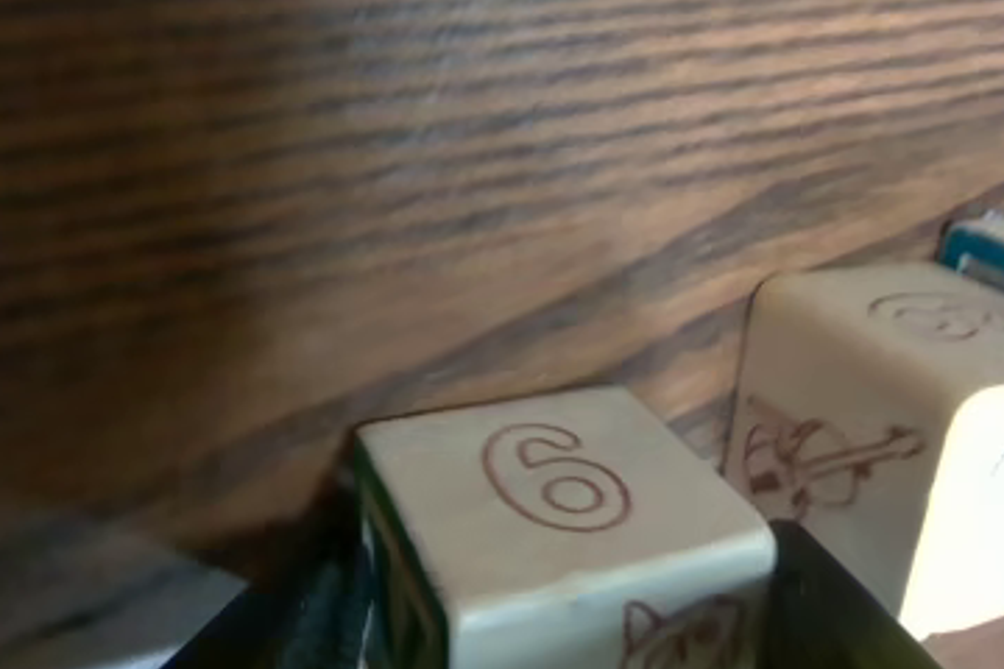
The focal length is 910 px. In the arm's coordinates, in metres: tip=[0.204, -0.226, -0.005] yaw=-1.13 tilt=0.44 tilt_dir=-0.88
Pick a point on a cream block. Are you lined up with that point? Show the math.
Cream block: at (573, 556)
Where the gripper would land: (526, 571)
Offset right in the image ≈ -0.003 m
Offset up in the image ≈ 0.015 m
Image right, in the arm's axes = (cos(yaw), sin(yaw)) = (cos(-1.13), sin(-1.13)) = (0.427, -0.904)
Image up, in the arm's axes = (-sin(yaw), cos(yaw)) = (0.904, 0.427)
Move = offset right × image right + offset up × image up = -0.003 × (0.427, -0.904) + 0.015 × (0.904, 0.427) = (0.012, 0.009) m
New position = tip + move = (0.204, -0.226) + (0.012, 0.009) = (0.216, -0.217) m
Distance to move = √(0.012² + 0.009²) = 0.015 m
Lined up (within 0.02 m)? 0.015 < 0.02, so yes
